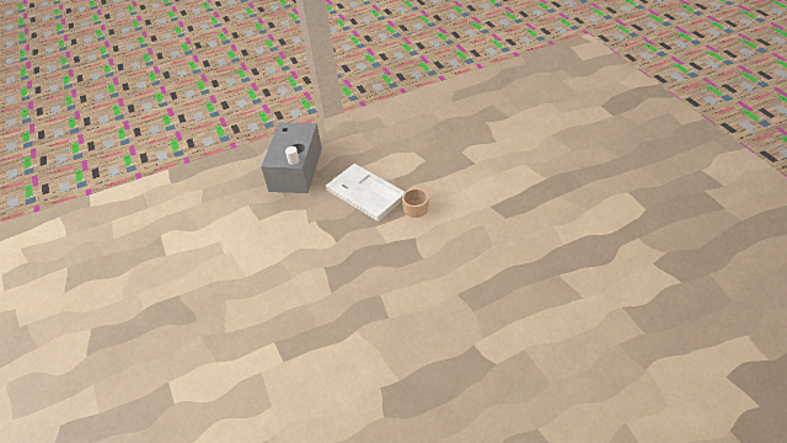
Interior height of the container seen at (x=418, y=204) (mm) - 23 mm
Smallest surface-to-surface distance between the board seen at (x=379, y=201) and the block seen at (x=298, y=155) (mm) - 32 mm
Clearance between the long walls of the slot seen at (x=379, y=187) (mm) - 28 mm
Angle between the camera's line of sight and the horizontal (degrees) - 46 degrees
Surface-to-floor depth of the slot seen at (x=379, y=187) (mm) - 6 mm
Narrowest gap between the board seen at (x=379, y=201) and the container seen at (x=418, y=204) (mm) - 10 mm
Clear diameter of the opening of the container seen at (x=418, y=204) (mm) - 38 mm
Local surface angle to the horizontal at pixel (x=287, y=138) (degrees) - 1 degree
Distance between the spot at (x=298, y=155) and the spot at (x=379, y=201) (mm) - 166 mm
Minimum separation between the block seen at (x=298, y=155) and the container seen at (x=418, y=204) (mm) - 177 mm
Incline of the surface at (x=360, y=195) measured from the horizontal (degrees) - 1 degree
